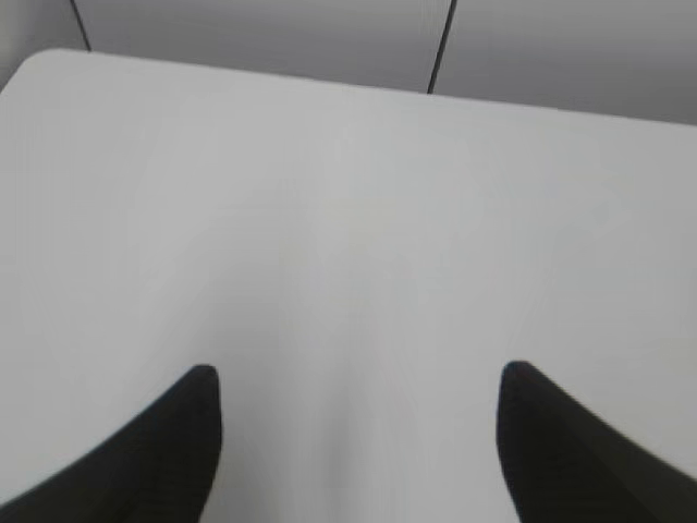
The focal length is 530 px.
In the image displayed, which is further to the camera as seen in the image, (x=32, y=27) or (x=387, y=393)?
(x=32, y=27)

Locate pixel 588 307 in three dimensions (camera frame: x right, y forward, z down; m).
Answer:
(0.167, 0.375, 0.045)

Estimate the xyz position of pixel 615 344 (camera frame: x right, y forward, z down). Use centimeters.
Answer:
(17.8, 36.1, 6.8)

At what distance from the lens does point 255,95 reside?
1.518 feet

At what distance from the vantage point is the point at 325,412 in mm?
317

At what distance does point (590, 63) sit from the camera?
1.784 ft

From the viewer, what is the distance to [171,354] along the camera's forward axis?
0.328m

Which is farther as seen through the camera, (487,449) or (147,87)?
(147,87)

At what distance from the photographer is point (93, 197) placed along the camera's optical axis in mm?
386

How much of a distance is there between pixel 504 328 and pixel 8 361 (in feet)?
1.007

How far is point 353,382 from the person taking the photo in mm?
328

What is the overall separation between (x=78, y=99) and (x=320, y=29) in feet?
0.760

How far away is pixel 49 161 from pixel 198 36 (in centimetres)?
21.9

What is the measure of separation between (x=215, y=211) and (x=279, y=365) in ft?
0.415

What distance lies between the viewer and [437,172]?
432mm

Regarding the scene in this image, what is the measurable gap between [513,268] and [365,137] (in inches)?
6.33

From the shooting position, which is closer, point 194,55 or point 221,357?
point 221,357

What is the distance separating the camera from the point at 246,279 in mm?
361

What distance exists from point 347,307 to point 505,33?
1.096 ft

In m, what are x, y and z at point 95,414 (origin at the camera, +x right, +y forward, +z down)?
(-0.143, 0.305, 0.096)

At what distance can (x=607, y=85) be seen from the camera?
1.837 ft
